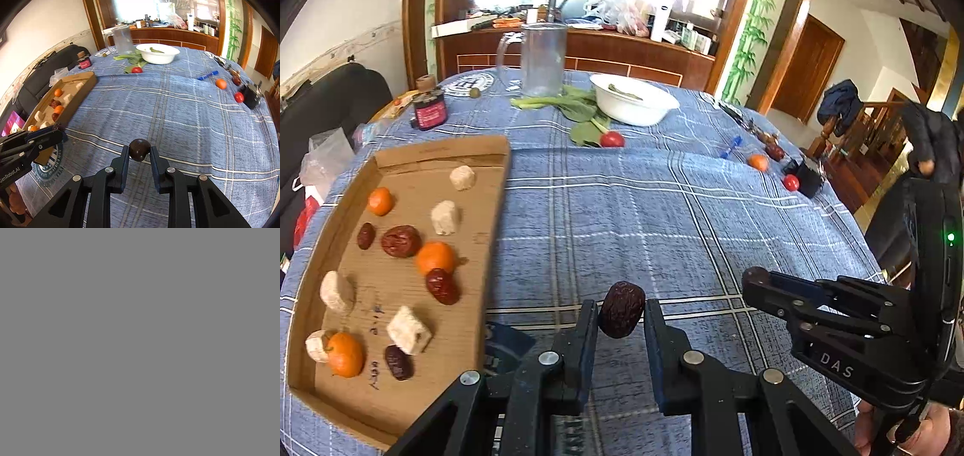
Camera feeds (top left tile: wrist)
spatial distance the dark round fruit at x=139, y=151 to the blue plaid tablecloth at x=175, y=114: 123 millimetres
grip width for the dark round fruit at x=139, y=151: 23 millimetres
camera depth of the dark round fruit at x=139, y=151: 114 millimetres
